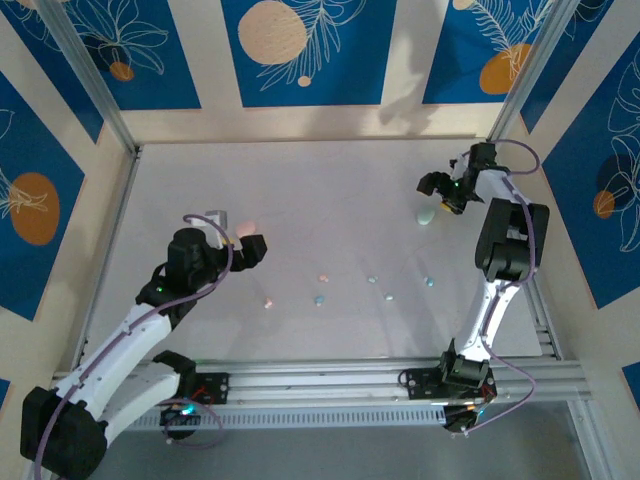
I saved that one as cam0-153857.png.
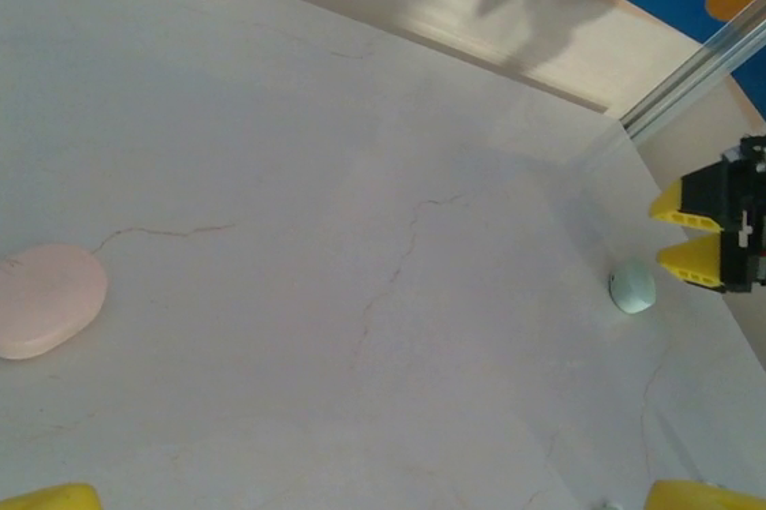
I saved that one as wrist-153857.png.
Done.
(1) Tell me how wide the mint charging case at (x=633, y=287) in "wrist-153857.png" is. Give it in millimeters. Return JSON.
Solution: {"result_mm": 48}
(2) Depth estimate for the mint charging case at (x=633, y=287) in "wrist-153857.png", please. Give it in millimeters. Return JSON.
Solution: {"result_mm": 519}
